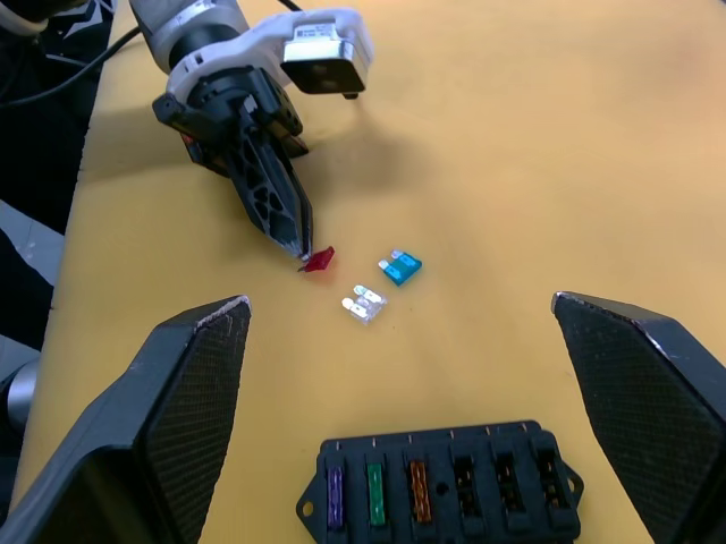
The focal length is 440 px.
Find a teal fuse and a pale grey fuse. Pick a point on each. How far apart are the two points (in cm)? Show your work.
Teal fuse: at (402, 268), depth ≈ 23.6 cm
Pale grey fuse: at (363, 305), depth ≈ 22.9 cm
Difference across the image ≈ 2.8 cm
Depth difference = 23.6 - 22.9 = 0.7 cm
Straight-line distance = √(difference across the image² + depth difference²) = √(2.8² + 0.7²) = 2.9 cm
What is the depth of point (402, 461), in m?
0.163
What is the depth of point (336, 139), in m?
0.304
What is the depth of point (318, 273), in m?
0.243
